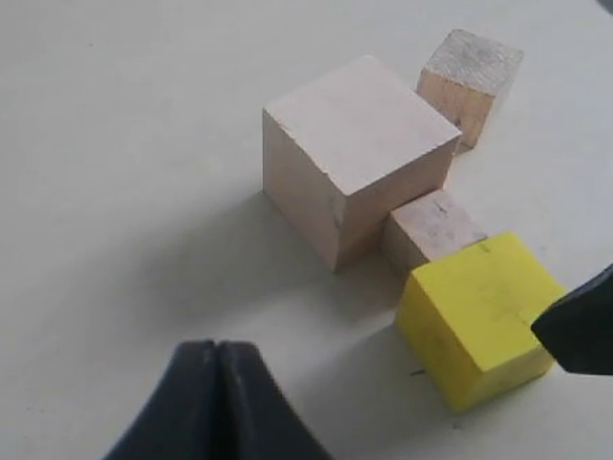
The true width of the yellow cube at column 470, row 305 is 8 cm.
The true width of the large pale wood cube at column 355, row 145 is 11 cm.
The distance from the camera to the tiny wood cube at column 466, row 81 is 44 cm.
